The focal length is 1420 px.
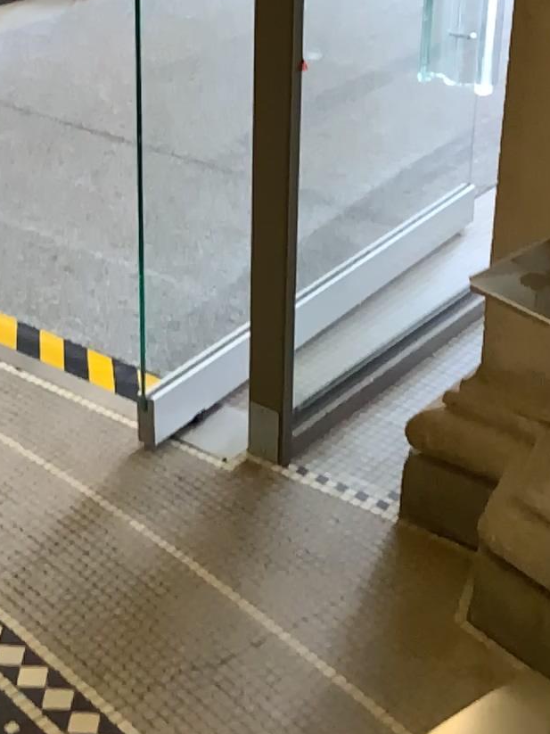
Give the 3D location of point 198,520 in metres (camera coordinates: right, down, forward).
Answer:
(-0.13, 0.27, 2.55)

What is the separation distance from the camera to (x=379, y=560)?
8.11ft

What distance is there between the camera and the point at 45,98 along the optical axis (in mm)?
4383

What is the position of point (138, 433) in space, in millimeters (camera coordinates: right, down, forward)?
(-261, 125, 2754)

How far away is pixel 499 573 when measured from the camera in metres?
2.35

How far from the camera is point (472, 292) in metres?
3.36

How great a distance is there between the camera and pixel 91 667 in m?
2.21

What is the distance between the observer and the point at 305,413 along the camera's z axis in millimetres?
2827

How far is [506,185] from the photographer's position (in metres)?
2.30

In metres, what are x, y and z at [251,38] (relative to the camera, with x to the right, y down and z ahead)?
(-0.04, -0.55, 2.34)

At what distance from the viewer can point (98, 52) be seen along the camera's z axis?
4746mm

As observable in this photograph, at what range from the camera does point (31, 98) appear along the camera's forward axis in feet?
14.4
